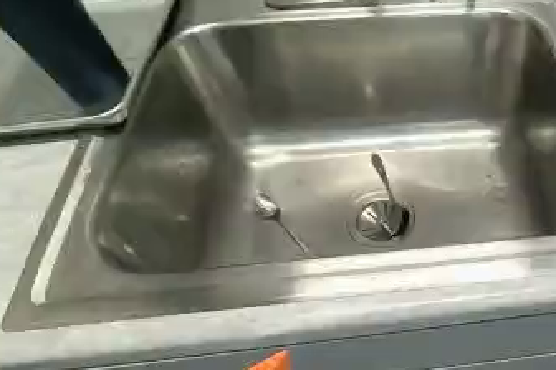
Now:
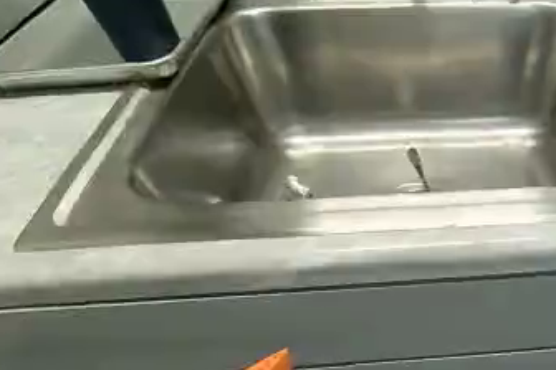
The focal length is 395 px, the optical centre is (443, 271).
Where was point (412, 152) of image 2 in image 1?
[376, 159]
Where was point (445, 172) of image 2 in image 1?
[410, 176]
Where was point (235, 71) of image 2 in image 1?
[188, 89]
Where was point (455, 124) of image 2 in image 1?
[418, 128]
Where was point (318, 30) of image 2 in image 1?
[270, 43]
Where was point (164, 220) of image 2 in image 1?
[139, 291]
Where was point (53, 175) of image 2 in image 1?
[25, 244]
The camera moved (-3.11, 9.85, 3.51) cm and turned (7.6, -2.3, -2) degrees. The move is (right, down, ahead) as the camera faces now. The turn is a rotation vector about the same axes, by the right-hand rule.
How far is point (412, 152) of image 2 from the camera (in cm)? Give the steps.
In image 1: (376, 159)
Lens distortion: small
Corrected for the turn = (376, 159) rotated by (-7.6, 2.3, 2) degrees = (397, 212)
Shift in y = 212 - 152 = 60 px
Pixels from centre = 212 - 271 = -59 px
Depth = (focal length * move down - pixels from centre * move ahead) / shift = (395 * 9.85 - (-59) * 3.51) / 60 = (3890.75 - (-207.09)) / 60 = 4097.84 / 60 = 68.3 cm
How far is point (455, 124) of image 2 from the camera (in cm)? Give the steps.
In image 1: (418, 128)
Lens distortion: small
Corrected for the turn = (418, 128) rotated by (-7.6, 2.3, 2) degrees = (438, 185)
Shift in y = 185 - 124 = 61 px
Pixels from centre = 185 - 271 = -86 px
Depth = (focal length * move down - pixels from centre * move ahead) / shift = (395 * 9.85 - (-86) * 3.51) / 61 = (3890.75 - (-301.86)) / 61 = 4192.61 / 61 = 68.7 cm
